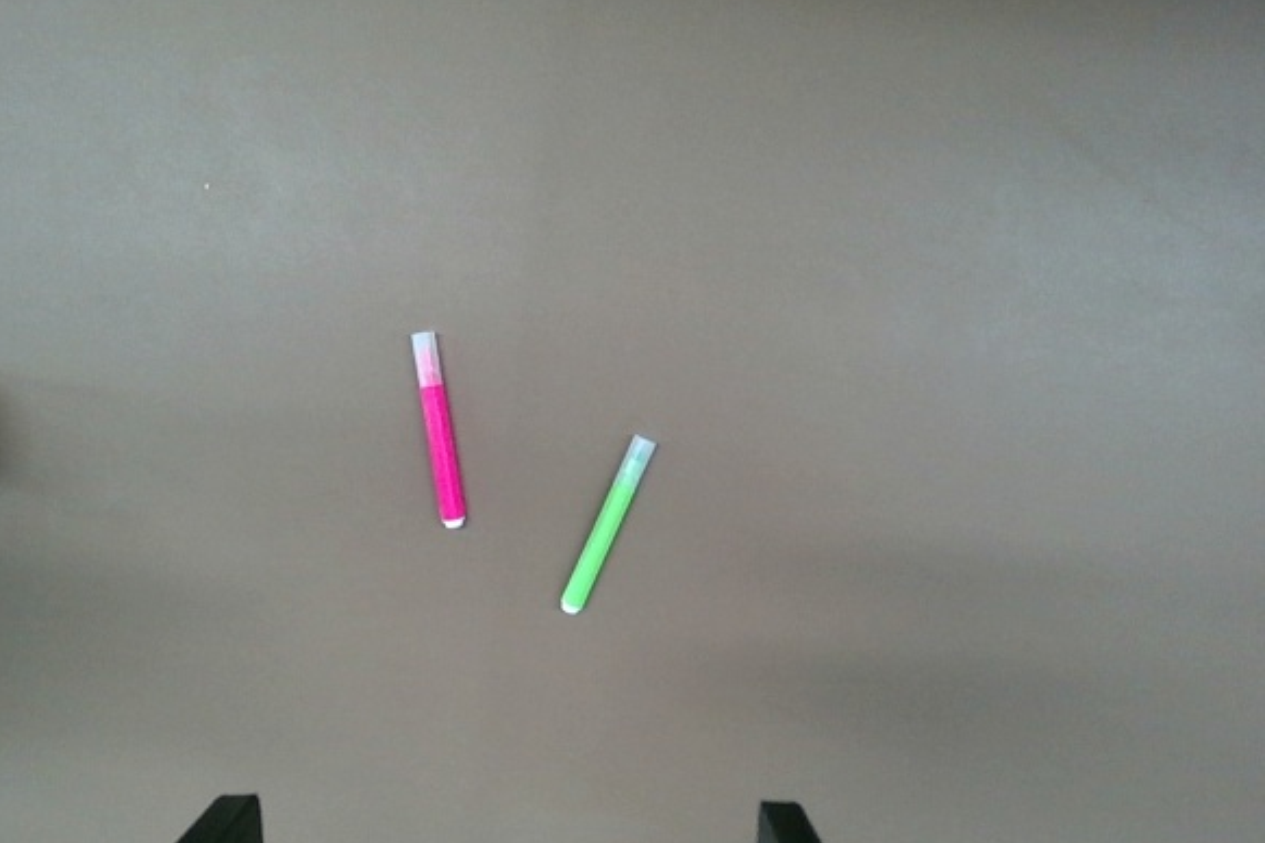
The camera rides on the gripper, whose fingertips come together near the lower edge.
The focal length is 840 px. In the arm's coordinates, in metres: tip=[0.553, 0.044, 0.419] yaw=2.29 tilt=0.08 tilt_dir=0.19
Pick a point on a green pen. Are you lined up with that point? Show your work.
Green pen: pixel (640, 453)
Going straight down, the gripper lands at: (578, 487)
Error right in the image ≈ 0.041 m
Error up in the image ≈ 0.024 m
Image right, in the arm's axes = (cos(yaw), sin(yaw)) = (cos(2.29), sin(2.29)) = (-0.659, 0.752)
Image up, in the arm's axes = (-sin(yaw), cos(yaw)) = (-0.752, -0.659)
Move = error right × image right + error up × image up = 0.041 × (-0.659, 0.752) + 0.024 × (-0.752, -0.659) = (-0.045, 0.015) m
Goal = tip + move = (0.553, 0.044) + (-0.045, 0.015) = (0.508, 0.059) m
Length of the move = √((-0.045)² + 0.015²) = 0.047 m
Lined up (within 0.02 m)? 0.047 ≥ 0.02, so no
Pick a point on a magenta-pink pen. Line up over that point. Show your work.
Magenta-pink pen: pixel (427, 344)
Going straight down, the gripper lands at: (578, 487)
Error right in the image ≈ -0.099 m
Error up in the image ≈ 0.098 m
Image right, in the arm's axes = (cos(yaw), sin(yaw)) = (cos(2.29), sin(2.29)) = (-0.659, 0.752)
Image up, in the arm's axes = (-sin(yaw), cos(yaw)) = (-0.752, -0.659)
Move = error right × image right + error up × image up = -0.099 × (-0.659, 0.752) + 0.098 × (-0.752, -0.659) = (-0.008, -0.139) m
Goal = tip + move = (0.553, 0.044) + (-0.008, -0.139) = (0.545, -0.095) m
Length of the move = √((-0.008)² + (-0.139)²) = 0.139 m
Lined up already (within 0.02 m)? 0.139 ≥ 0.02, so no
